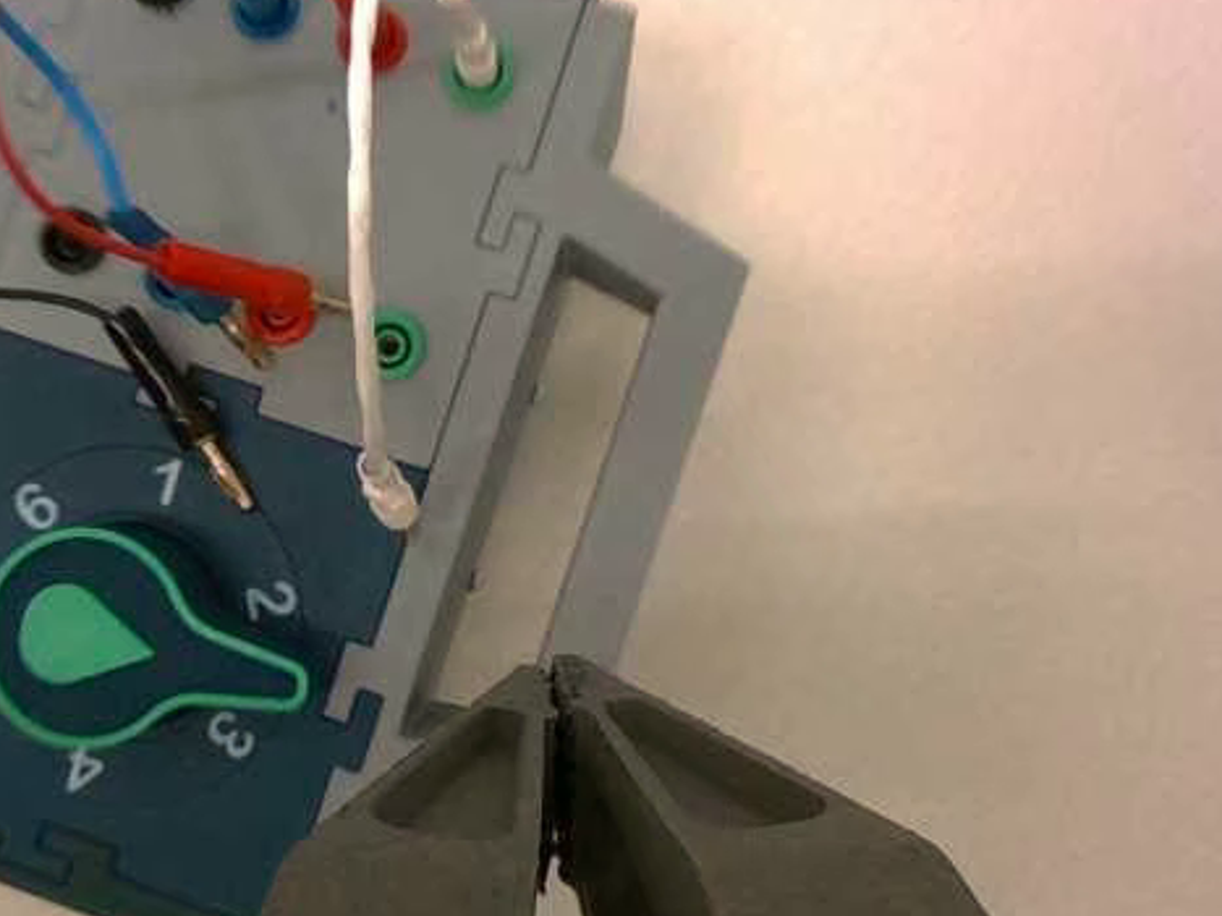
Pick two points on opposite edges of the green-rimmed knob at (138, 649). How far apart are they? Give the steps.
Real size ≈ 3.7 cm
Edges: (116, 526), (153, 725)
Size in pixels = √((153 - 116)² + (725 - 526)²) = 202 px
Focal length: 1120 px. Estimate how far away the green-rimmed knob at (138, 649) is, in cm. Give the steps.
Depth = focal length · real size / size in pixels = 1120 · 3.7 / 202 = 20.5 cm
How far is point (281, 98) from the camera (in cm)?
22.5
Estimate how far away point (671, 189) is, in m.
0.305
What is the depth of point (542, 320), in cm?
23.1
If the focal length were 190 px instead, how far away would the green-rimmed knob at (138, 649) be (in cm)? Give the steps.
Depth = focal length · real size / size in pixels = 190 · 3.7 / 202 = 3.5 cm
